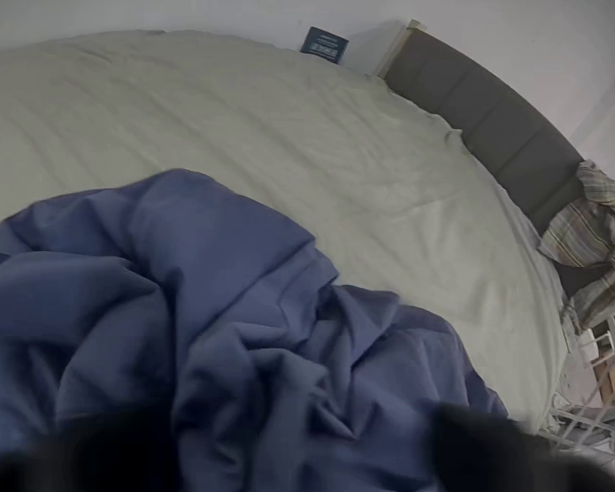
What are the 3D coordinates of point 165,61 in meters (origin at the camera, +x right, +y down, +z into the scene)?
(-0.246, -0.345, 0.383)

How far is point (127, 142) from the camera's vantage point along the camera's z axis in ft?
0.721

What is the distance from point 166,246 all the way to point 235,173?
15.6 cm

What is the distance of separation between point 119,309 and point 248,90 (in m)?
0.412

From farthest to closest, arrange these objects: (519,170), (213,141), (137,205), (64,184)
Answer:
(519,170) > (213,141) > (64,184) > (137,205)

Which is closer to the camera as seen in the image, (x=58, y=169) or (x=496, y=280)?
(x=58, y=169)

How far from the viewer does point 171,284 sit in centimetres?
11.0

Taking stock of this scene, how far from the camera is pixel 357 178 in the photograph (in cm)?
34.8

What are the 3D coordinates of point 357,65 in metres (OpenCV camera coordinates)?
(0.220, -0.771, 1.002)

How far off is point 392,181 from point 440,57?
783mm

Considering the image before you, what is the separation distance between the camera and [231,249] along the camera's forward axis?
0.407 ft

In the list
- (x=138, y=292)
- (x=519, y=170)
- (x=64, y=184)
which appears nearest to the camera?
(x=138, y=292)

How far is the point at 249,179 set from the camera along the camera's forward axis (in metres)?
0.257

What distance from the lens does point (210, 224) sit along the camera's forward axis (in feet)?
0.421

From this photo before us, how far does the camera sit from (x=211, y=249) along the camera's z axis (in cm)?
12.0

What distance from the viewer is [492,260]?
423 mm

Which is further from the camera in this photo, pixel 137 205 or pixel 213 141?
pixel 213 141

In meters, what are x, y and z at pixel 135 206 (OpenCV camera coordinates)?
(-0.091, -0.023, 0.126)

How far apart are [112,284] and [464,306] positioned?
357mm

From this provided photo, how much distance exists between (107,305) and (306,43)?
107.9 cm

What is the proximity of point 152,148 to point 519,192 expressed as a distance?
854 mm

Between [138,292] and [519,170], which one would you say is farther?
[519,170]

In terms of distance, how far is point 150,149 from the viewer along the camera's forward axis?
227 mm
